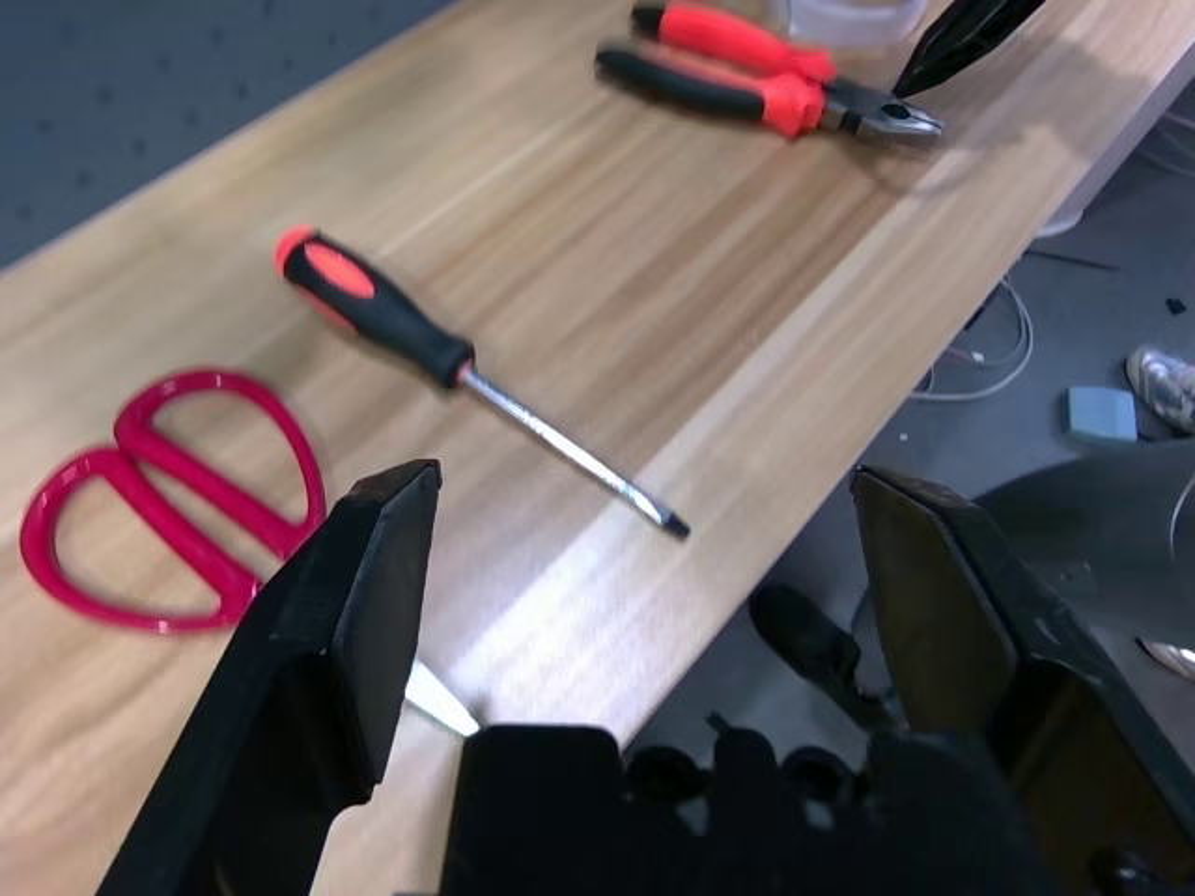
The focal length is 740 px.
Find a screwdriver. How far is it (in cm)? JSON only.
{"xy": [355, 294], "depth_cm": 26.0}
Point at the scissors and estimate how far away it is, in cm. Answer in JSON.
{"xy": [139, 447], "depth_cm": 24.2}
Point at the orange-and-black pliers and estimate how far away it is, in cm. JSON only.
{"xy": [794, 94], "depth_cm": 32.3}
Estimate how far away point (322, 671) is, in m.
0.082
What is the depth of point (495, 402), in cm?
25.9
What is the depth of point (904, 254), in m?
0.302
